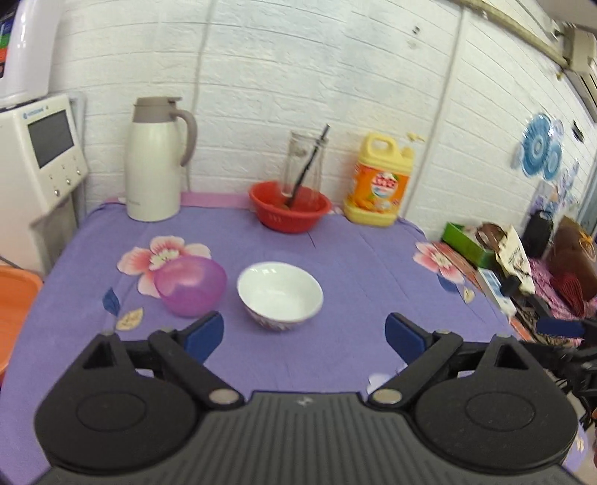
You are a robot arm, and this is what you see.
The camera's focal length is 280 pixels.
how far between the thermos at (154,163) and the red basket at (288,213)
No need to be exact.
28cm
Please tell me the depth of the spot at (280,139) as seen from the camera. No need to be exact.
63cm
So how much further back is the spot at (318,244) than the purple bowl at (190,285), then? No need to be exact.
19cm
How far is the spot at (299,147) from me, looking through this camera? No need to be exact.
52cm
What depth would a depth sensor at the camera report for the red basket at (288,213)? No need to be exact.
53cm
